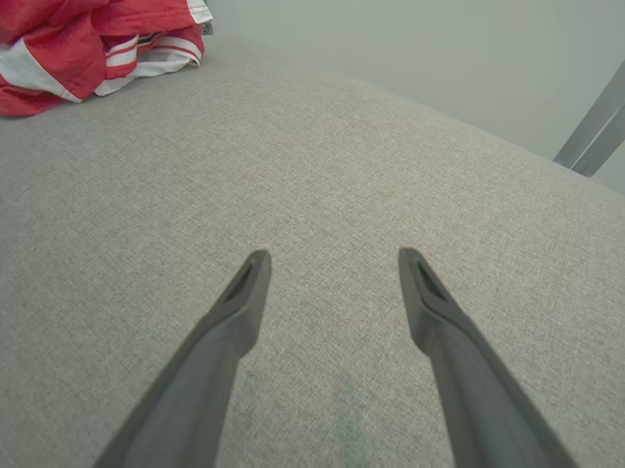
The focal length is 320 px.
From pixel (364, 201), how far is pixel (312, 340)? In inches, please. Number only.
5
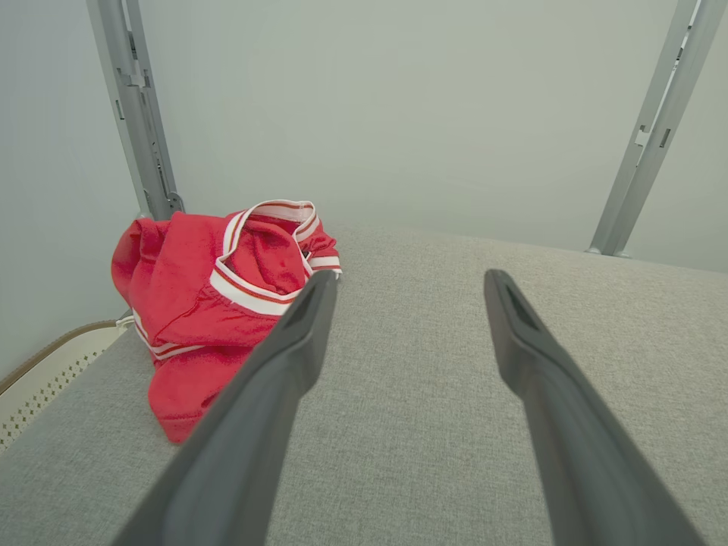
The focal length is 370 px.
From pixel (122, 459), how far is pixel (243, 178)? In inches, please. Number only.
28
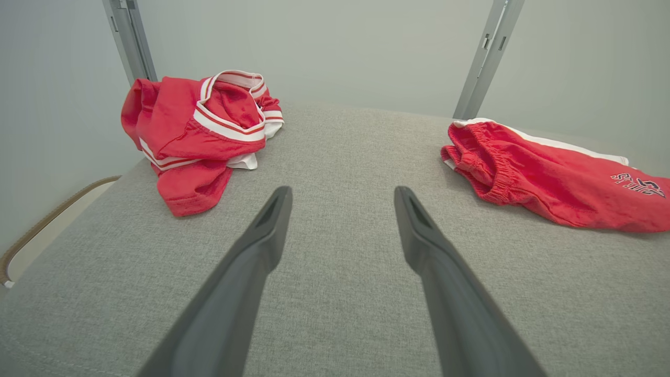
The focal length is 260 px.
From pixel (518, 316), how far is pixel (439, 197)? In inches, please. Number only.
5
